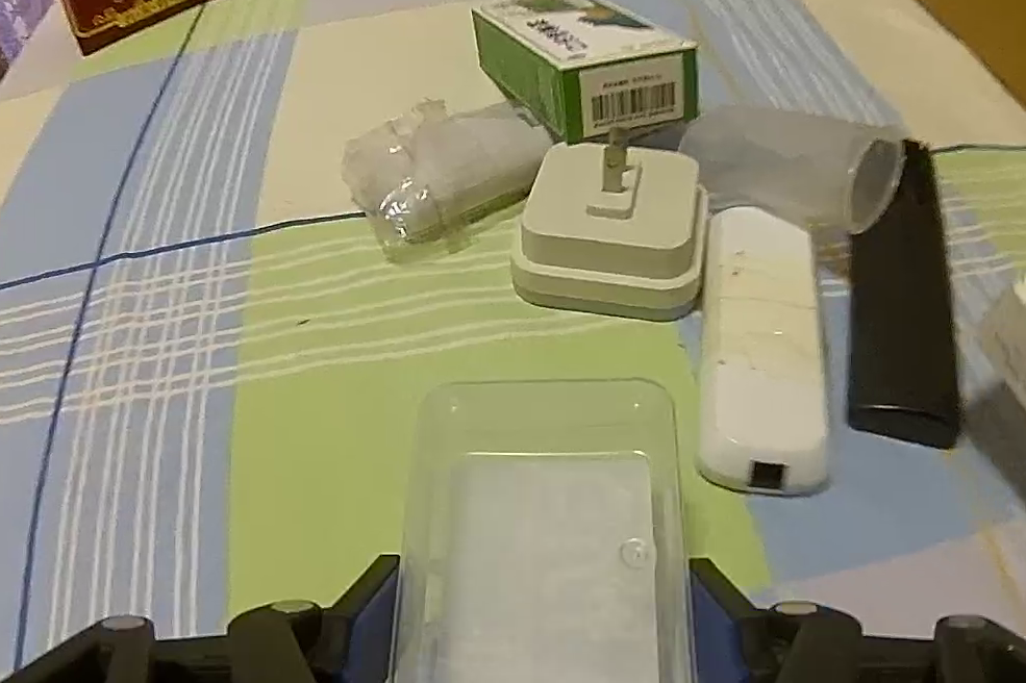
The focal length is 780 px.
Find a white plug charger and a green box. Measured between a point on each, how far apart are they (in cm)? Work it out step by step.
White plug charger: pixel (614, 231), depth ~ 23.9 cm
Green box: pixel (587, 70), depth ~ 25.4 cm
Gap in the image plane ~ 6.2 cm
Depth gap = 25.4 - 23.9 = 1.5 cm
Straight-line distance = sqrt(gap in the image plane**2 + depth gap**2) = sqrt(6.2**2 + 1.5**2) = 6.4 cm
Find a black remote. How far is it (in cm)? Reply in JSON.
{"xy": [900, 304], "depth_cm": 24.2}
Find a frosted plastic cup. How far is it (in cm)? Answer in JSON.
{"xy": [796, 179], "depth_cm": 25.7}
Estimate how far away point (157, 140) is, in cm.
32.5
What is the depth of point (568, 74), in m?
0.25
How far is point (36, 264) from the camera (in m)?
0.28
